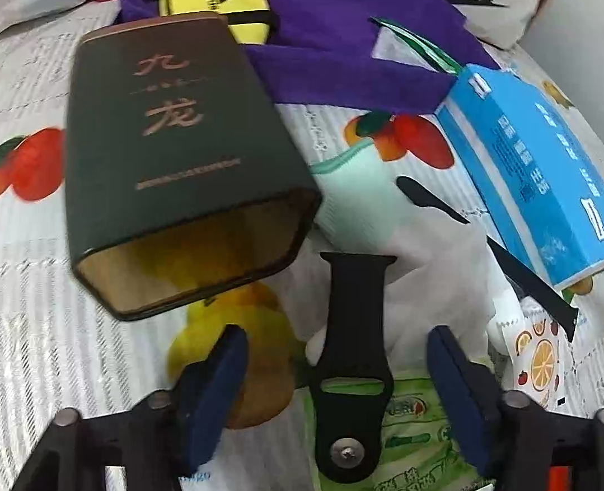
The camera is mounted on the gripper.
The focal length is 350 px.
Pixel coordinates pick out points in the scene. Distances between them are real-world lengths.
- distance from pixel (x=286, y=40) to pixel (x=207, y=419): 242 mm
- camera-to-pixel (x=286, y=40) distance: 221 mm
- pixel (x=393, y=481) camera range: 91 mm
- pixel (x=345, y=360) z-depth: 111 mm
